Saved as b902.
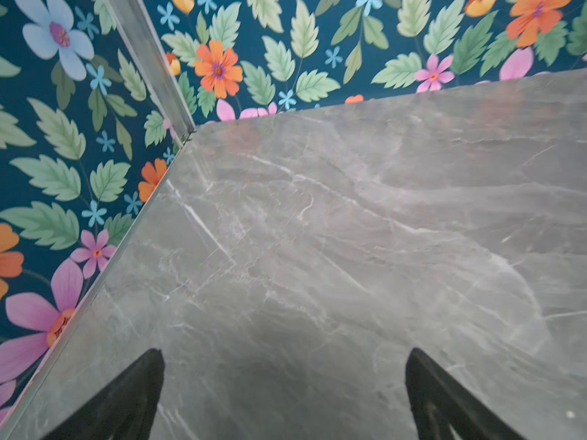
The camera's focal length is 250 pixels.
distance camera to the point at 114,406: 0.07 m
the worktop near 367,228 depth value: 0.24 m
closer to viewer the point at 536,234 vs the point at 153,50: the point at 536,234
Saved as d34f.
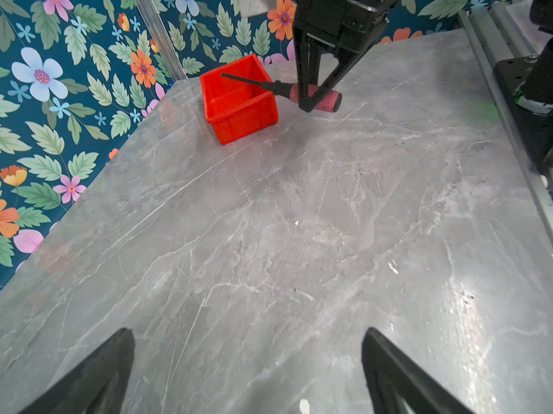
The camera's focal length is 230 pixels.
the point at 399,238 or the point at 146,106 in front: the point at 399,238
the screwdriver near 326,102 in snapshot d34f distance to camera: 0.27 m
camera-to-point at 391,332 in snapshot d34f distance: 0.22 m
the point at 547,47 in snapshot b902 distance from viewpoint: 0.38 m
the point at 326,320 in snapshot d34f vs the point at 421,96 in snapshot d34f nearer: the point at 326,320 in snapshot d34f
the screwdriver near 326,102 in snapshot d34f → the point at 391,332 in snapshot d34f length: 0.22 m
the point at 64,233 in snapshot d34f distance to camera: 0.40 m
